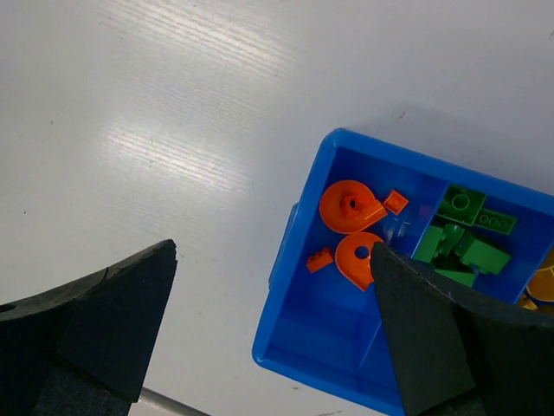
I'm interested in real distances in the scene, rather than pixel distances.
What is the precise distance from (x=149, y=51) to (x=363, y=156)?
20.9 centimetres

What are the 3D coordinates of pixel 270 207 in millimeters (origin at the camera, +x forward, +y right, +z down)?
(322, -13, 1)

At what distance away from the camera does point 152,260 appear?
0.125m

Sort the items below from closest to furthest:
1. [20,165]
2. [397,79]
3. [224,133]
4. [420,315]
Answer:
[420,315]
[397,79]
[224,133]
[20,165]

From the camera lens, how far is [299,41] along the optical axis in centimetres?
27.6

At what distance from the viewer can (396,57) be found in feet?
0.881

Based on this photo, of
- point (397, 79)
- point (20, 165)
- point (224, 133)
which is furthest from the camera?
point (20, 165)

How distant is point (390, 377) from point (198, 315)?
0.673 ft

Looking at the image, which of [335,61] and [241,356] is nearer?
[335,61]

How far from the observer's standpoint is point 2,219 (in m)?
0.376

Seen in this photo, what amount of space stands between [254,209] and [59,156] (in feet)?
0.682

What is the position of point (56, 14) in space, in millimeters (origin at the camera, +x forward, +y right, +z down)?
(300, -203, -171)

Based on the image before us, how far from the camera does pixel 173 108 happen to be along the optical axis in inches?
12.16

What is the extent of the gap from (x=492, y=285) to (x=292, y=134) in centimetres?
20.9

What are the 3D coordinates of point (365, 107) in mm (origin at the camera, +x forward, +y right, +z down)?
(283, 68, -82)

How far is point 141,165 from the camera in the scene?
33.0 cm

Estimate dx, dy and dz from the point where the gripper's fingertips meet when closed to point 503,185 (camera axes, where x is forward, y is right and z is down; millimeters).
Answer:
(56, 140, -31)

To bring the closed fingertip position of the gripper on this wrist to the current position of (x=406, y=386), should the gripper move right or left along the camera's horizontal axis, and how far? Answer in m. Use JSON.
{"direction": "right", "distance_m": 0.044}

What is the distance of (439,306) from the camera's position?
0.082 m

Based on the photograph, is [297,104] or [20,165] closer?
[297,104]

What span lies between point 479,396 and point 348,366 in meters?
0.240

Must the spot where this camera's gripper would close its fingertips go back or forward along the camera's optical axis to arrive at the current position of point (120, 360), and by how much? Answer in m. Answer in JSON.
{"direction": "back", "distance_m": 0.048}

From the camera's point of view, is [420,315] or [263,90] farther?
[263,90]

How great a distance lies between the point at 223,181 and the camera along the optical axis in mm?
322

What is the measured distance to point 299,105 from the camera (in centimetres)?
29.1

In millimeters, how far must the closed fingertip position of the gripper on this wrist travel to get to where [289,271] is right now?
101

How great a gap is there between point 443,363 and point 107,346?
88 millimetres
